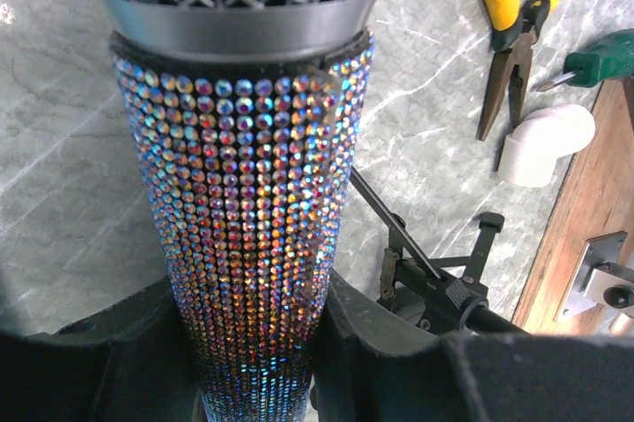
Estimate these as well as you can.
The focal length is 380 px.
Input: If this photo were placed immediately to the right of another photo, would the green screwdriver near (617, 56) be closer to the join than to this photo's outer edge?
Output: No.
Input: If a robot misplaced the glittery microphone near (241, 70) onto the green screwdriver near (617, 56)'s location, which direction in the image fixes it, right or left?
Output: Left.
Input: Which would a lidar pulse from the camera bounce back from sooner: the green screwdriver near (617, 56) or the glittery microphone near (241, 70)?
Output: The glittery microphone.
